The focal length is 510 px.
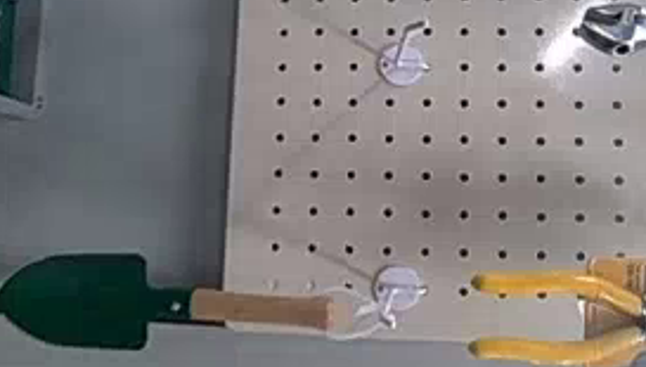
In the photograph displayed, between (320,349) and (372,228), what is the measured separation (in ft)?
0.379

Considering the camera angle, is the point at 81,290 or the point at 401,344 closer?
the point at 81,290

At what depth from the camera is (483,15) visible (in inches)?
15.80

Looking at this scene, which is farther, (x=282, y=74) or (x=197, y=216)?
(x=197, y=216)

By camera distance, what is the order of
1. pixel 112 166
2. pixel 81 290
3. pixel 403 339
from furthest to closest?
pixel 112 166
pixel 403 339
pixel 81 290

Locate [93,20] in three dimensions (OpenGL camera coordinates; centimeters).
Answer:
(-21.4, 15.3, -47.2)

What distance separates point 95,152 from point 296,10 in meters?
0.221

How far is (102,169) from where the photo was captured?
1.508ft

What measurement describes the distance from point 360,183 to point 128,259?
0.580 feet

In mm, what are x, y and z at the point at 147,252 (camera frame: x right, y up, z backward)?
(-154, -60, -450)

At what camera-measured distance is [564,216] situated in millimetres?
383

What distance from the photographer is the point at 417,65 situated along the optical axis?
0.401 meters

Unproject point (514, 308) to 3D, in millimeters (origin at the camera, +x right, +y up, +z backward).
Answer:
(142, -93, -381)

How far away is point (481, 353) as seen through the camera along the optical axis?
0.296 metres

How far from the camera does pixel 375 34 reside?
1.339 ft

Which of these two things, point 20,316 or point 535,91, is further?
point 535,91

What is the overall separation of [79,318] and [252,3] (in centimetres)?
27.2

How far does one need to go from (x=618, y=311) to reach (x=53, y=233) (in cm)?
44.7

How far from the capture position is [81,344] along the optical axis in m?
0.320

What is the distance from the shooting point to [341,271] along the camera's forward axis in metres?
0.394

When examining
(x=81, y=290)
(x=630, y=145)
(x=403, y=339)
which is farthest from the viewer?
(x=403, y=339)

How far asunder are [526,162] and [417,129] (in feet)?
0.281

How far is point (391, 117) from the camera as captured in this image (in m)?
0.401
